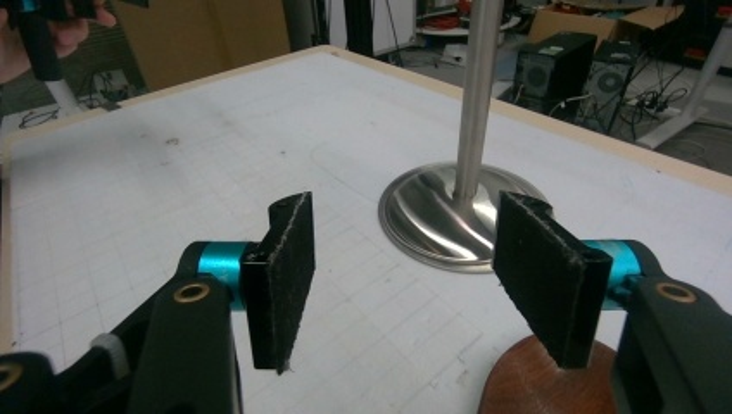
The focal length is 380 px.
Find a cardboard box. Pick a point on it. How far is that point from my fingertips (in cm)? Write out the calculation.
Where the fingertips would meet: pixel (395, 228), depth ≈ 11.2 cm
Cardboard box: pixel (553, 21), depth ≈ 239.1 cm
Ahead = object depth − fingertip depth = 239.1 − 11.2 = 227.9 cm
Right of the fingertips ≈ 119.6 cm
Down from the fingertips ≈ -119.4 cm
Distance = √(ahead² + right² + down²) = √(227.9² + 119.6² + (-119.4)²) = 283.7 cm
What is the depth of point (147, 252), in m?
0.315
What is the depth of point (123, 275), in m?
0.296
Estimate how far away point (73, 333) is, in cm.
25.8
